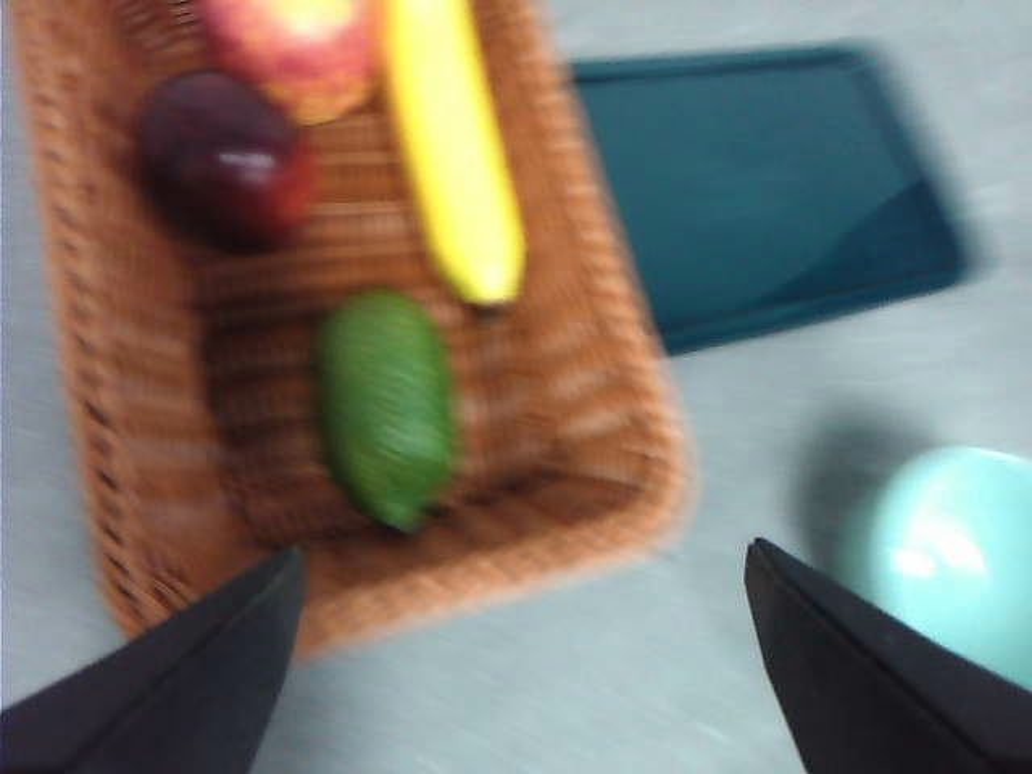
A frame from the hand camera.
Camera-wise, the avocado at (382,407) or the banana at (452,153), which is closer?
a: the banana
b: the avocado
b
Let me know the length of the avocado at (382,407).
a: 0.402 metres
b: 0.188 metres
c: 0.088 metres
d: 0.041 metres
c
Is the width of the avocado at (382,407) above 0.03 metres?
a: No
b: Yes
b
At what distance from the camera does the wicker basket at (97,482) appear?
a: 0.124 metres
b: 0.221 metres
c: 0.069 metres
b
